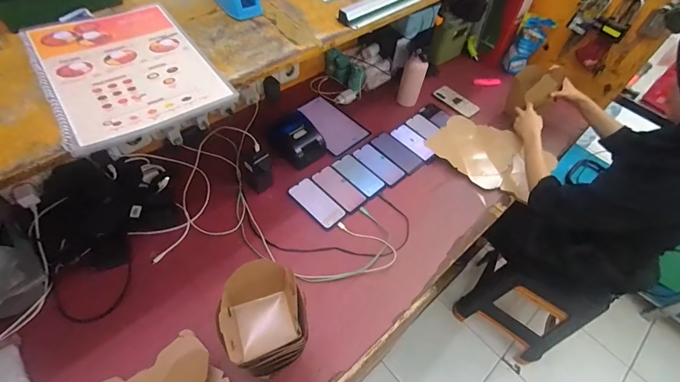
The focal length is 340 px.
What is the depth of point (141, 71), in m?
0.526
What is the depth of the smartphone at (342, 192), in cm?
94.9
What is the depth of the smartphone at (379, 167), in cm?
101.3
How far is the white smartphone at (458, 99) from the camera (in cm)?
121.8
